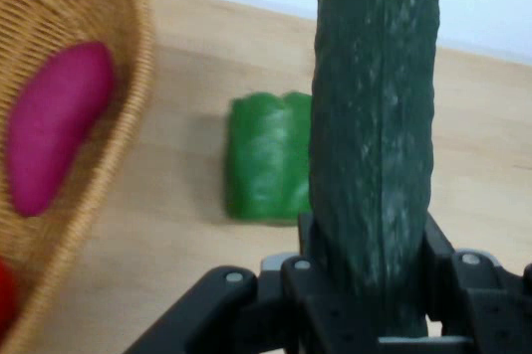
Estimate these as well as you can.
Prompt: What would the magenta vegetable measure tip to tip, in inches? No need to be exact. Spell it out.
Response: Four inches.

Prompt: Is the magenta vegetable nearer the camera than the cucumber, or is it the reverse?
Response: The cucumber.

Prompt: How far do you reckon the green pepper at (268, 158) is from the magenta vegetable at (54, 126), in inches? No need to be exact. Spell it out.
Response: Five inches.

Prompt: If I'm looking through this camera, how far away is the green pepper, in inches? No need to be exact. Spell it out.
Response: Fourteen inches.

